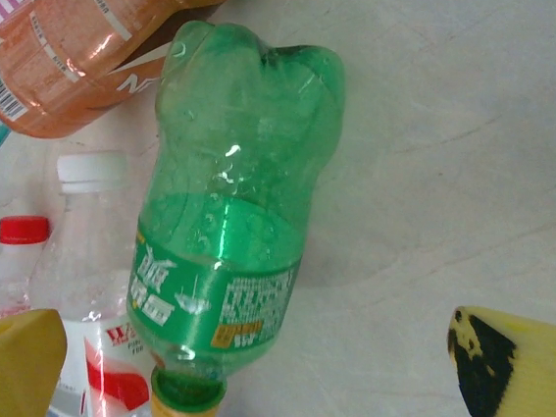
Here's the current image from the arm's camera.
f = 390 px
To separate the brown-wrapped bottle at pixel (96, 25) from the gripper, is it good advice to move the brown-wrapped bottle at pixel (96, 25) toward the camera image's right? no
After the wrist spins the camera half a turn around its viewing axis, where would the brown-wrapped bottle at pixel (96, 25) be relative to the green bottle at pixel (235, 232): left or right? right
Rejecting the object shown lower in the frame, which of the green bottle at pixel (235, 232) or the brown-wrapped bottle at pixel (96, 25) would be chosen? the brown-wrapped bottle
